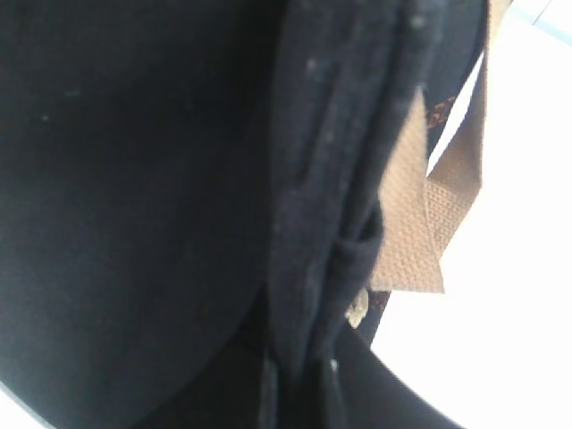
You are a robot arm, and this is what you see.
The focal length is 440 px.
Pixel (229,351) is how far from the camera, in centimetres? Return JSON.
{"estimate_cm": 8}
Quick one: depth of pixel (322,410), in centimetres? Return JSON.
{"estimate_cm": 7}
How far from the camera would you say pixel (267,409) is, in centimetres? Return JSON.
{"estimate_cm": 7}
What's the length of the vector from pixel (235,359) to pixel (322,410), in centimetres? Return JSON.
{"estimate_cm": 2}
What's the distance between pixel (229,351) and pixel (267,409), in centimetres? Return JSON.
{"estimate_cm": 2}
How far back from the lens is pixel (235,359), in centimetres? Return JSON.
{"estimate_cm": 8}
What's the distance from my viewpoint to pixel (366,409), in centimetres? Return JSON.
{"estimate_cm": 7}
